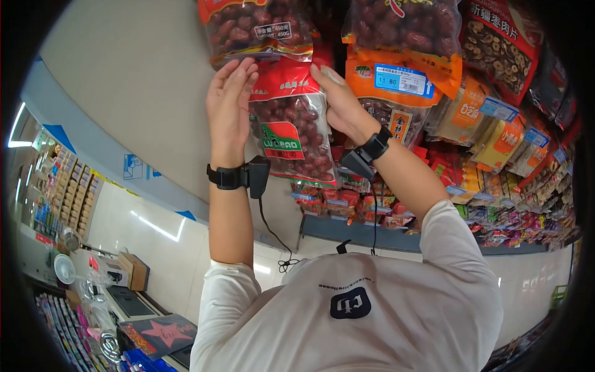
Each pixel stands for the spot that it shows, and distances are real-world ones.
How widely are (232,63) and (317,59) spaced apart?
190 mm

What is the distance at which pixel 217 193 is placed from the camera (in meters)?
0.292

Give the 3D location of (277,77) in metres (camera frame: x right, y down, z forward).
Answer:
(-0.037, -0.198, 0.314)

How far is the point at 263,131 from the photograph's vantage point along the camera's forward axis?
387 millimetres

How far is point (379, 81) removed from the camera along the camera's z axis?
23.8 centimetres

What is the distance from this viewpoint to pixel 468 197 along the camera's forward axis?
1.799ft

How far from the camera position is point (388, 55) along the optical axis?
22.6 centimetres

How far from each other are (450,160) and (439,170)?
59mm

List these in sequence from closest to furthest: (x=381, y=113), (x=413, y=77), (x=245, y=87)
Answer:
1. (x=413, y=77)
2. (x=245, y=87)
3. (x=381, y=113)

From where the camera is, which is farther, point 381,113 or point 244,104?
point 381,113

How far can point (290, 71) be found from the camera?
296mm

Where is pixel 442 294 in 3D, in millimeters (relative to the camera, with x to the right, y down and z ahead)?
(178, 135, 152)

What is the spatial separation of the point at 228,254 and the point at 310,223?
3.813ft

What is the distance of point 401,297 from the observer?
0.191 metres

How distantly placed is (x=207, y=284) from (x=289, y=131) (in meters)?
0.322

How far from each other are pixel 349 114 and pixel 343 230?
4.084 feet

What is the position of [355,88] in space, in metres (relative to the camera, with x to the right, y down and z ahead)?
(0.120, -0.200, 0.348)

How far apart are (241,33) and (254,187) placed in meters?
0.253

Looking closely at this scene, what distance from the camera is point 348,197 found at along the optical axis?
36.97 inches

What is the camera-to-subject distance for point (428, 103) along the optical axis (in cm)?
30.6

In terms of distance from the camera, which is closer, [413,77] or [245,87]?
[413,77]

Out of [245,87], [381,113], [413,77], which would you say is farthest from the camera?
[381,113]
